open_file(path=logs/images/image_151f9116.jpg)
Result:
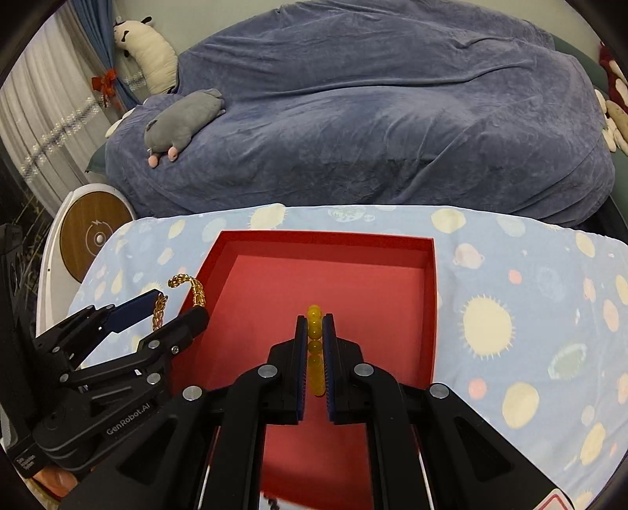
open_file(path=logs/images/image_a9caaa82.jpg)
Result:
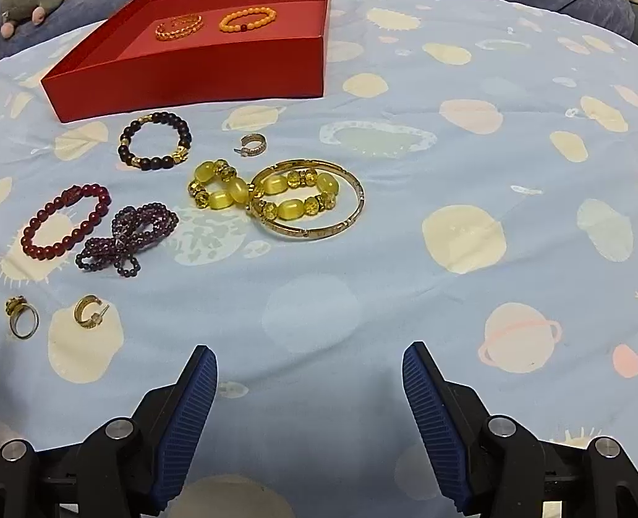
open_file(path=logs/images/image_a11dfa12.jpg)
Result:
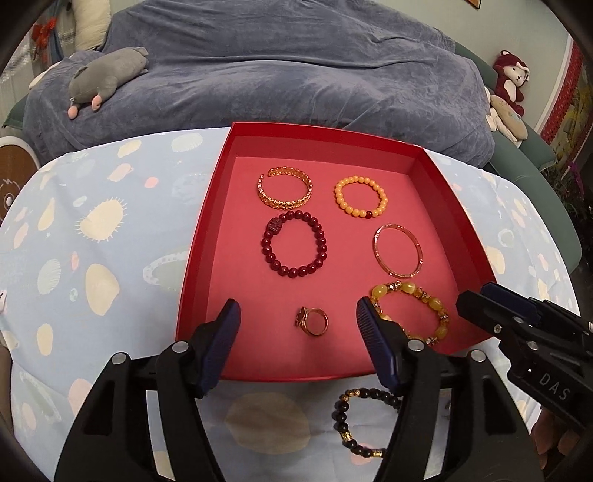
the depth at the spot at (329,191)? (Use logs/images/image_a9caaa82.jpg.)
The camera is 201 mm from the spot at (329,191).
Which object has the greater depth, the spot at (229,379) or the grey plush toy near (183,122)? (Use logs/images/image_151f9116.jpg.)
The more distant is the grey plush toy near (183,122).
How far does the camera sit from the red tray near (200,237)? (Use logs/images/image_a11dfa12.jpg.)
That's 138 mm.
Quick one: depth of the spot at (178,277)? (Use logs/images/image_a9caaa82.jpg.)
179 mm, roughly.
